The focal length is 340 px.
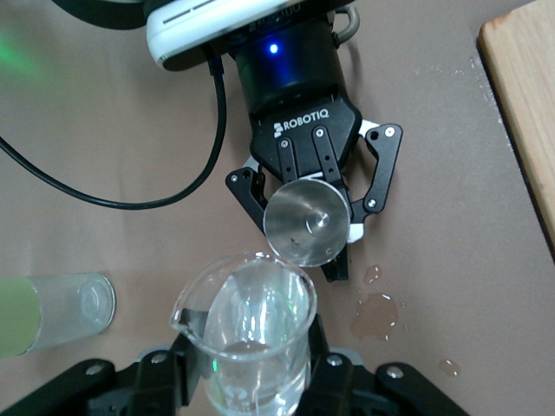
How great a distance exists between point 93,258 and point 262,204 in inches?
11.03

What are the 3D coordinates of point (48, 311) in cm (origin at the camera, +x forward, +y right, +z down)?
(31.1, -21.6, 9.6)

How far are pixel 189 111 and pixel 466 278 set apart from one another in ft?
1.013

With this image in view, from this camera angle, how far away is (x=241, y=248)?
0.324 meters

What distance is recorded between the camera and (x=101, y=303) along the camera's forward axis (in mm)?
363

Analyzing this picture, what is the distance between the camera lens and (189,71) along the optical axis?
0.371 m

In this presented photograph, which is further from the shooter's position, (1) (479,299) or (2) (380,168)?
(1) (479,299)

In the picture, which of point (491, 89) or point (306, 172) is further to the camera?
point (491, 89)

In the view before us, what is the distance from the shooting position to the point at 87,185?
0.415 metres

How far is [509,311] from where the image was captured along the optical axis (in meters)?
0.237

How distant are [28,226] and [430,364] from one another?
0.506 metres

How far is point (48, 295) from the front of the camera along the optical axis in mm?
315

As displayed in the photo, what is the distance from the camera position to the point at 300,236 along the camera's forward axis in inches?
7.32

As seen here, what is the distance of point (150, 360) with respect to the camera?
0.114m

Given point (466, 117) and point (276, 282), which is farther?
point (466, 117)

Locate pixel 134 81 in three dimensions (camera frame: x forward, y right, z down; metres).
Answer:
(0.401, -0.174, -0.155)

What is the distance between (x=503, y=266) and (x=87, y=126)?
1.547 ft

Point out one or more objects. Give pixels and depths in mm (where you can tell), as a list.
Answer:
- clear glass beaker [251, 321]
- shiny metal cone cup [309, 223]: 185 mm
